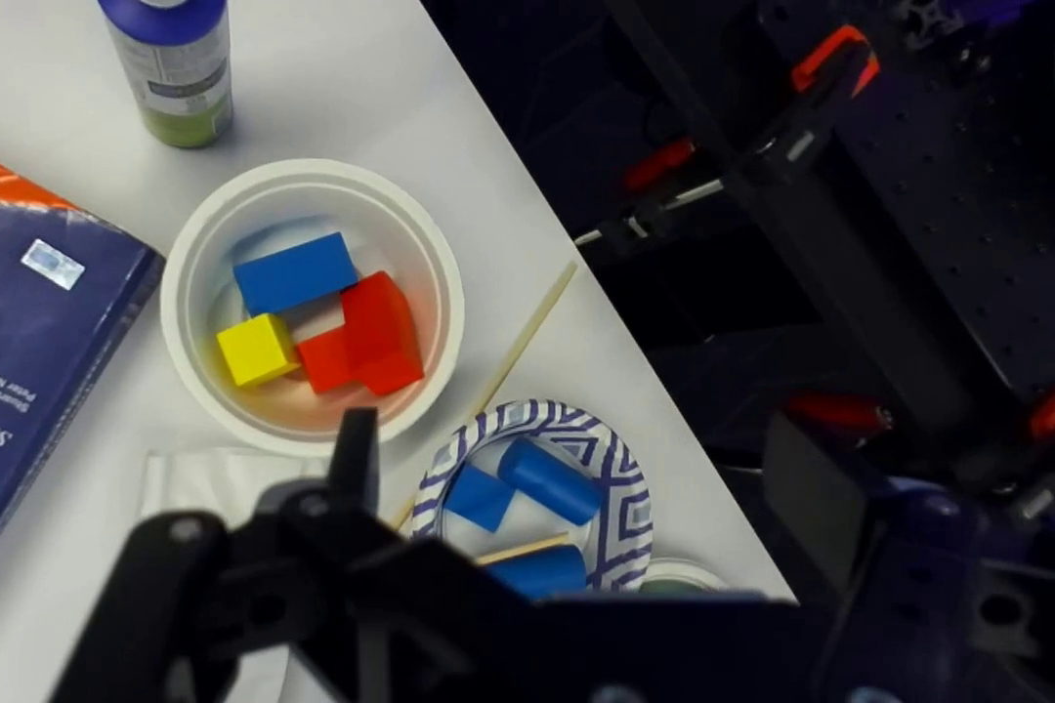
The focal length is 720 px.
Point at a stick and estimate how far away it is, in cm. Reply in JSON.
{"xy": [523, 550], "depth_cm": 43.5}
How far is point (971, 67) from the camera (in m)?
0.358
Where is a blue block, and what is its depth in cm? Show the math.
Pixel: (295, 273)
Opposite edges: (241, 294), (351, 259)
Size in pixels = √((351 - 241)² + (294 - 259)²) = 115 px
Physical size ≈ 6.2 cm
Depth = focal length · physical size / size in pixels = 720 · 6.2 / 115 = 38.8 cm
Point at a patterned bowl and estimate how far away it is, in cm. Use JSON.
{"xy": [630, 513], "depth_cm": 44.0}
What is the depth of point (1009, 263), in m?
0.366
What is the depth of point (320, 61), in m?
0.437
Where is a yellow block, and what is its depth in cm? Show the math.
Pixel: (256, 351)
Opposite edges: (225, 363), (290, 337)
Size in pixels = √((290 - 225)² + (363 - 337)²) = 70 px
Physical size ≈ 3.7 cm
Depth = focal length · physical size / size in pixels = 720 · 3.7 / 70 = 38.1 cm
